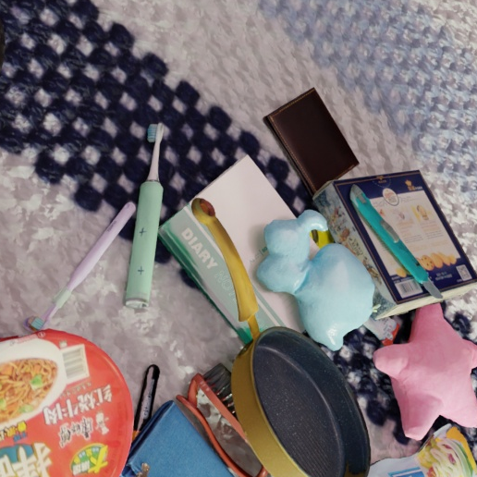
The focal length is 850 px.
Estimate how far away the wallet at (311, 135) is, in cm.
112.0
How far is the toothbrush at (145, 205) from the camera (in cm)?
95.8
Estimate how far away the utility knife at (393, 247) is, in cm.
104.9
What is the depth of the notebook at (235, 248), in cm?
100.9
